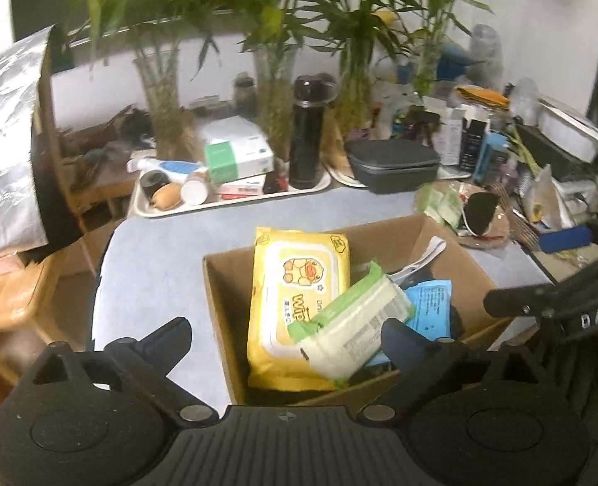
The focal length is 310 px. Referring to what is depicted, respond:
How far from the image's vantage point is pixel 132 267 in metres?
0.484

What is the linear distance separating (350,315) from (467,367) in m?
0.148

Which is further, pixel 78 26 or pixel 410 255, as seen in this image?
pixel 78 26

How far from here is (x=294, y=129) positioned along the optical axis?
595mm

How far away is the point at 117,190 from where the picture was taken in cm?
84.9

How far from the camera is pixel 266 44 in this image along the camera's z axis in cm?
56.5

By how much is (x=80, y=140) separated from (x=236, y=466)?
132.1cm

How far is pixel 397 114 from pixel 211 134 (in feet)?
1.622

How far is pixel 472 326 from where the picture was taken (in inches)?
11.59

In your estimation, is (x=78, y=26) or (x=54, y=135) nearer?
(x=54, y=135)

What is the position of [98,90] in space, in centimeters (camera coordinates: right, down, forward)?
(-79.2, -61.8, 92.7)

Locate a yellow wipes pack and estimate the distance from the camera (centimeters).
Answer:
[289,290], 24.6 centimeters

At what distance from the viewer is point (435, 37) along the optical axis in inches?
26.25

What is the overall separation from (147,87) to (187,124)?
0.476 ft

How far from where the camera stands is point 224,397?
0.336 meters

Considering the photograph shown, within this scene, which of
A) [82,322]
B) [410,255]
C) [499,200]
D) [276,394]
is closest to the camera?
[276,394]

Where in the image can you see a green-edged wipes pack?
(351, 326)

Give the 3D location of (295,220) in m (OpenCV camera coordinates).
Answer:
(-0.006, -0.043, 0.595)

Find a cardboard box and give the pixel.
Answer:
[222, 305]

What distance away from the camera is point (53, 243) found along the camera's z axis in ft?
1.712
